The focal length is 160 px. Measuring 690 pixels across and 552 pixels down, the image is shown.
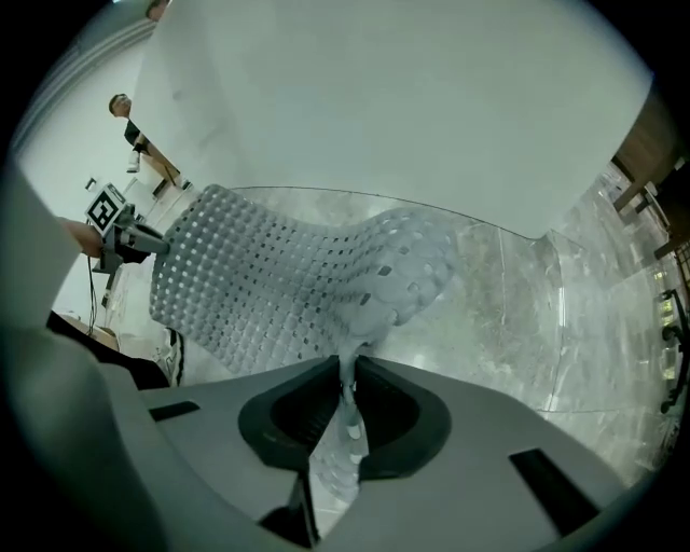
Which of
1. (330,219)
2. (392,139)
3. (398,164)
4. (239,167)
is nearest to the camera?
(392,139)

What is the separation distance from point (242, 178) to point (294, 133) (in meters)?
0.33

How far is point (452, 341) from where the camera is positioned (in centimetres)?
21.8

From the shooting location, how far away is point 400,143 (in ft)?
0.72

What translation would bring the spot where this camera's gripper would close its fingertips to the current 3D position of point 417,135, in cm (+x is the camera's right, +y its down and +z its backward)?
(11.3, -27.4, -8.6)

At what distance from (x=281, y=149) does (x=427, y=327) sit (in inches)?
18.55

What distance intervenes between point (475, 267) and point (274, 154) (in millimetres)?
508

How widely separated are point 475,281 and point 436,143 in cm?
23.7

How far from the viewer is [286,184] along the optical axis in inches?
16.52

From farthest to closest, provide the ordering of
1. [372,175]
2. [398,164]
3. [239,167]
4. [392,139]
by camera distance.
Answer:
[239,167] → [372,175] → [398,164] → [392,139]

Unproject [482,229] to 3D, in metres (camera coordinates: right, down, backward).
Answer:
(0.273, -0.100, -0.271)

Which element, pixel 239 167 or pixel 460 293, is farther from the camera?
pixel 239 167

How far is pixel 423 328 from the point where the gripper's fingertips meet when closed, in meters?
0.18

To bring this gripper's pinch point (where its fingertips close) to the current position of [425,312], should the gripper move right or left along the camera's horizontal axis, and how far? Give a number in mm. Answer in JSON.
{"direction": "right", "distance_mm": 127}

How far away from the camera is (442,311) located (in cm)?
23.5

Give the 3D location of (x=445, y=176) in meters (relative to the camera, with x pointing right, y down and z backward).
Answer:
(0.172, -0.181, -0.237)

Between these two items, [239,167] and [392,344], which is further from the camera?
[239,167]

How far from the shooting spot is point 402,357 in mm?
227

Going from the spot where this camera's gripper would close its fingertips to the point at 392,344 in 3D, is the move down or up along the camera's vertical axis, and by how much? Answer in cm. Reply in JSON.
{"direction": "down", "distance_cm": 5.0}

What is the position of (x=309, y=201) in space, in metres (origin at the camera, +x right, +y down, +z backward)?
(-0.099, -0.195, -0.383)

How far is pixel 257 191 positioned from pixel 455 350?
666 millimetres

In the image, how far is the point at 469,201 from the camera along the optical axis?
0.838 feet

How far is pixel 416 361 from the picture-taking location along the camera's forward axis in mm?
220

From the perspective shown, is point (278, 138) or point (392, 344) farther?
point (278, 138)

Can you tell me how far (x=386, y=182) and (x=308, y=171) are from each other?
7.56 inches

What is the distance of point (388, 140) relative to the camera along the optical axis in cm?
22.1

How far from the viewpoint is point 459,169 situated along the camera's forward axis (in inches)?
8.37
